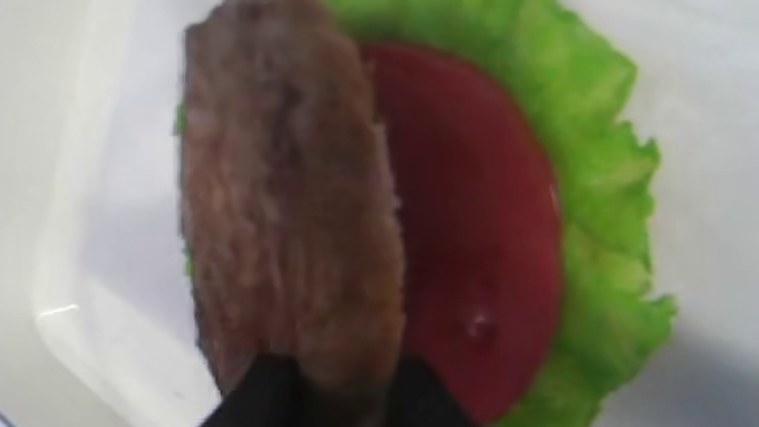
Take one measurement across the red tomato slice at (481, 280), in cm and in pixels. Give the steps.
Real size ≈ 6.8 cm
Edge pixels: (451, 56), (500, 416)
Apparent size = √((500 − 451)² + (416 − 56)²) = 363 px
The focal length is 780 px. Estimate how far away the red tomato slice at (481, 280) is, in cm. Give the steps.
Depth = focal length × real size ÷ apparent size = 780 × 6.8 ÷ 363 = 14.6 cm
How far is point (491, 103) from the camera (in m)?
0.141
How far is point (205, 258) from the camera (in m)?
0.148
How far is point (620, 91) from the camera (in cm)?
13.6
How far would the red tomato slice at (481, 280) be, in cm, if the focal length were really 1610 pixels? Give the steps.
Depth = focal length × real size ÷ apparent size = 1610 × 6.8 ÷ 363 = 30.2 cm
